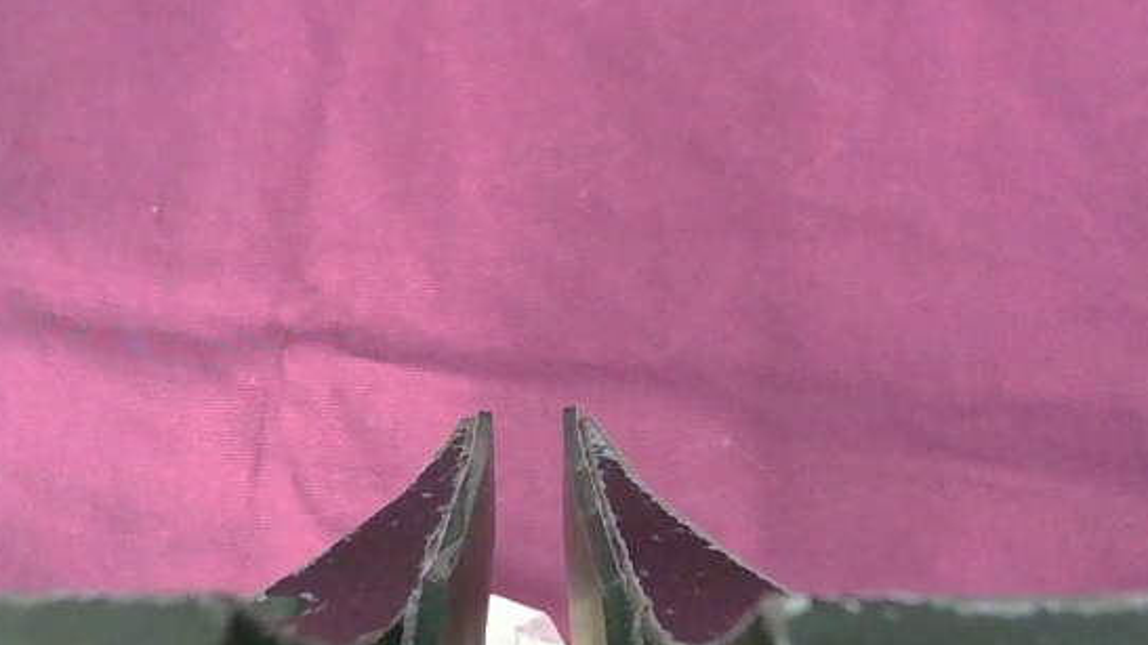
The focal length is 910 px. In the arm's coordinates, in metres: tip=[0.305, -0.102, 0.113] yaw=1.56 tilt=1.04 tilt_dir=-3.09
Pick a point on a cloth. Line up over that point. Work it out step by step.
Cloth: at (221, 146)
Spot straight below the gripper: (567, 447)
Gap right in the image ≈ -0.104 m
Gap up in the image ≈ 0.090 m
Image right, in the arm's axes = (cos(yaw), sin(yaw)) = (cos(1.56), sin(1.56)) = (0.011, 1.000)
Image up, in the arm's axes = (-sin(yaw), cos(yaw)) = (-1.000, 0.011)
Move = gap right × image right + gap up × image up = -0.104 × (0.011, 1.000) + 0.090 × (-1.000, 0.011) = (-0.091, -0.103) m
Goal = tip + move = (0.305, -0.102) + (-0.091, -0.103) = (0.214, -0.205) m
Length of the move = √((-0.091)² + (-0.103)²) = 0.137 m
Lined up to begin with (within 0.02 m)? 0.137 ≥ 0.02, so no
